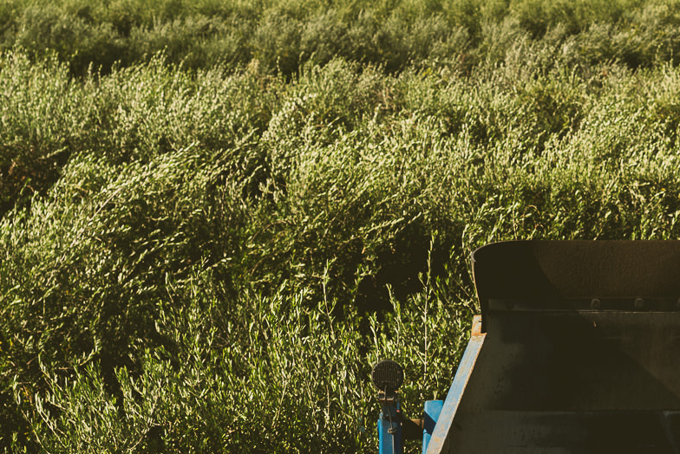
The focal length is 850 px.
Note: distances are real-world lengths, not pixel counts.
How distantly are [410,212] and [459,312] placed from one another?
116cm

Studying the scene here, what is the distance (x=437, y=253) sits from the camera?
564 centimetres

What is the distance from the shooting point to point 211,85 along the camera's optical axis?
27.4 ft

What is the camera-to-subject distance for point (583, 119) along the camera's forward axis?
7.77 m

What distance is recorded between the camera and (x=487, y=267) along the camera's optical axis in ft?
12.7

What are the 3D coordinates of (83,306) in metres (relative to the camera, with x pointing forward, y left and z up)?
(4.86, 1.38, -0.43)

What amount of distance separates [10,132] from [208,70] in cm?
460

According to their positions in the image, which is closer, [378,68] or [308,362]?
[308,362]

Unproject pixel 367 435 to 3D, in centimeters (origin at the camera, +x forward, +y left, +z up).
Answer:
(374, -13, -91)

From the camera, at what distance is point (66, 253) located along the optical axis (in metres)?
4.97

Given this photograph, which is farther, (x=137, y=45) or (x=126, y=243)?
(x=137, y=45)

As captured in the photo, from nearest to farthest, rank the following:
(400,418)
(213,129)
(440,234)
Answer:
1. (400,418)
2. (440,234)
3. (213,129)

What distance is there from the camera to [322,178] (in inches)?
225

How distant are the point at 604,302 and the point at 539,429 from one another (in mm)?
679

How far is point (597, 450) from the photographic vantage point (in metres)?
4.02

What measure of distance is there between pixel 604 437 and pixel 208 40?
41.4 feet

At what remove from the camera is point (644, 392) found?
4.16 metres

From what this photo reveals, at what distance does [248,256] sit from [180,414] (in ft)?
6.21

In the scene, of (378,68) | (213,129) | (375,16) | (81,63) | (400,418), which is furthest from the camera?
(375,16)

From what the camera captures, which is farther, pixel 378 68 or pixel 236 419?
pixel 378 68

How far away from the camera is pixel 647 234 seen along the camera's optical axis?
5.48 m

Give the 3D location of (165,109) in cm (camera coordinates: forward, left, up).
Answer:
(770, 151, 104)

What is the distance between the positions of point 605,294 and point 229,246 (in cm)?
270
